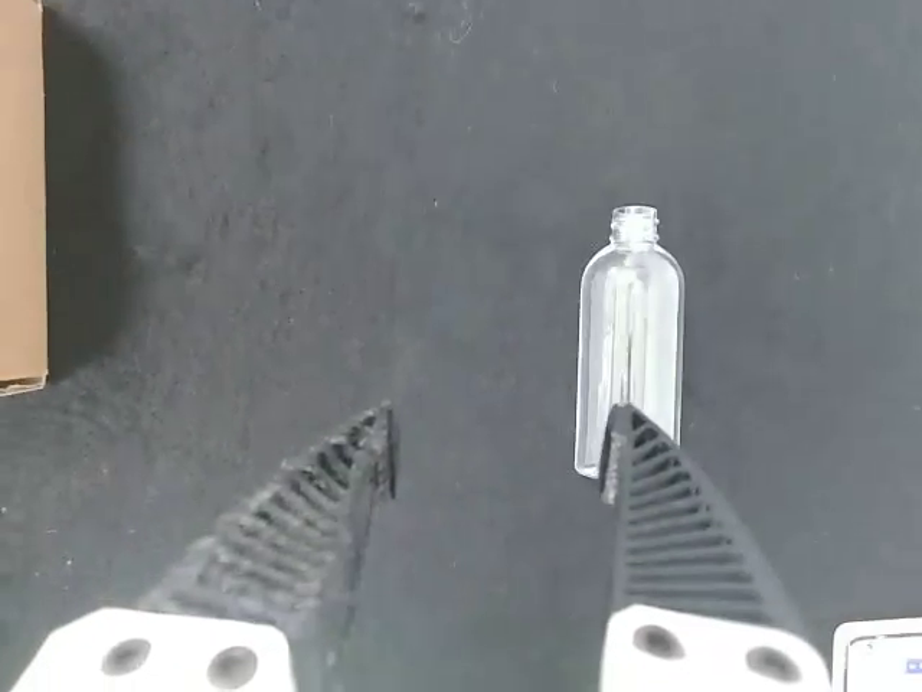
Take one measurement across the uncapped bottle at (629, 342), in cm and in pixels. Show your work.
True size ≈ 4.1 cm
Endpoints: (579, 341), (681, 344)
Size in the image = sqrt((681 - 579)^2 + (344 - 341)^2) = 102 px
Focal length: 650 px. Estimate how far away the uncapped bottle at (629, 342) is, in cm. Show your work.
Distance from the camera = focal length * true size / size in the image = 650 * 4.1 / 102 = 26.1 cm
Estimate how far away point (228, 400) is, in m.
0.27
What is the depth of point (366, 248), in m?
0.28
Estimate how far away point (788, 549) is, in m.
0.30
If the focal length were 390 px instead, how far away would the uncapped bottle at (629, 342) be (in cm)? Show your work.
Distance from the camera = focal length * true size / size in the image = 390 * 4.1 / 102 = 15.7 cm
